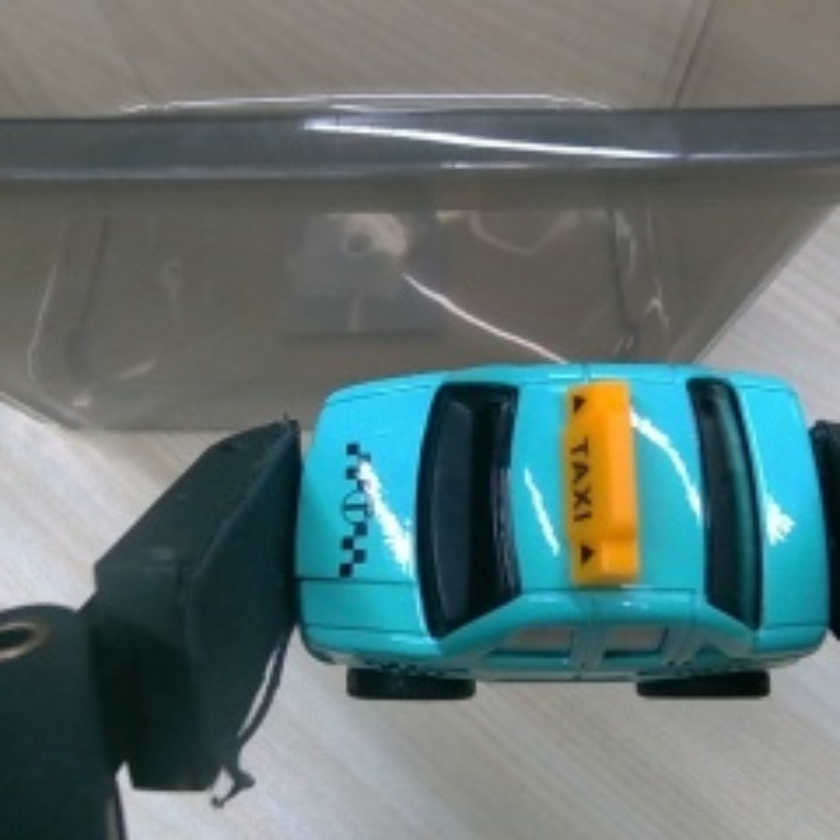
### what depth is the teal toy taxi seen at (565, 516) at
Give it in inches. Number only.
3

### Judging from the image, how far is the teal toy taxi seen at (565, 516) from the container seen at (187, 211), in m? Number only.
0.07

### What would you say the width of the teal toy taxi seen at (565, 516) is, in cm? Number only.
3

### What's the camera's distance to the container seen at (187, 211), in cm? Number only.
10

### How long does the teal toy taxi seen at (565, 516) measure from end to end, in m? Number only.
0.06

